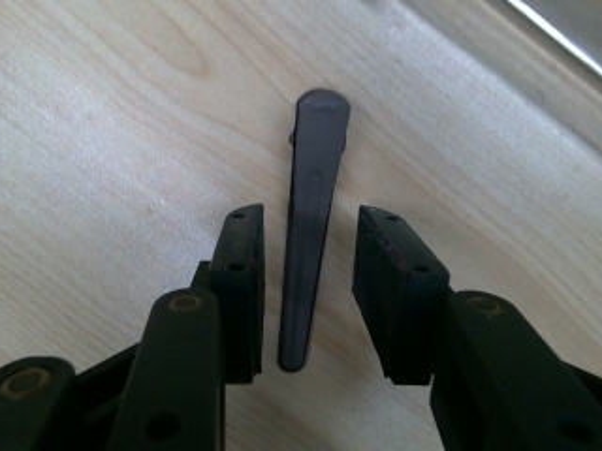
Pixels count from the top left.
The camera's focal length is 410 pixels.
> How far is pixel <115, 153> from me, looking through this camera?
approximately 0.109 m
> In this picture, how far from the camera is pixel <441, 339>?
approximately 0.072 m
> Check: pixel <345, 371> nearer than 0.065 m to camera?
no
